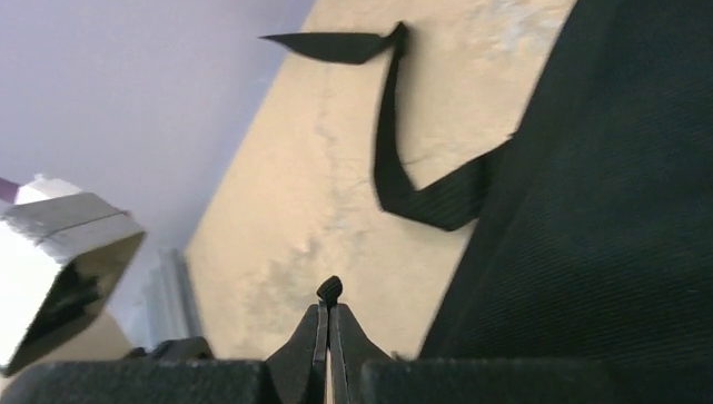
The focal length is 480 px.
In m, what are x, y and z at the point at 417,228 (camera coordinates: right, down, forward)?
(0.034, 0.015, 0.273)

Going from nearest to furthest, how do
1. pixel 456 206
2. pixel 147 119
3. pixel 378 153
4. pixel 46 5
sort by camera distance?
pixel 456 206
pixel 378 153
pixel 46 5
pixel 147 119

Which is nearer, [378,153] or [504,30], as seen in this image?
[504,30]

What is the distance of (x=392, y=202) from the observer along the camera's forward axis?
0.926 ft

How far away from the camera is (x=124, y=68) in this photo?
0.420 meters

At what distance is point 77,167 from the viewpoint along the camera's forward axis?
45.5 cm

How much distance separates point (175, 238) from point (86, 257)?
1.446ft

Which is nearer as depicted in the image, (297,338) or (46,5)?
(297,338)

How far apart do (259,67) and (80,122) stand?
0.174 m

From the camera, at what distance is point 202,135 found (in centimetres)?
48.7

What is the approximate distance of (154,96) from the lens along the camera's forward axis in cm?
44.5

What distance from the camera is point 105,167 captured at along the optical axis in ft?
1.531

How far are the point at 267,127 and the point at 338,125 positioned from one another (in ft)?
0.369

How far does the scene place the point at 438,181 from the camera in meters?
0.260

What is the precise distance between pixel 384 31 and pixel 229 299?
0.262 metres

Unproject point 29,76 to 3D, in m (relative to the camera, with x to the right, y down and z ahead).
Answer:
(-0.278, -0.107, 0.393)

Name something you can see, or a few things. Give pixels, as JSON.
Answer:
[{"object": "bag", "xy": [657, 207]}]

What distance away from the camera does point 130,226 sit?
0.514 feet
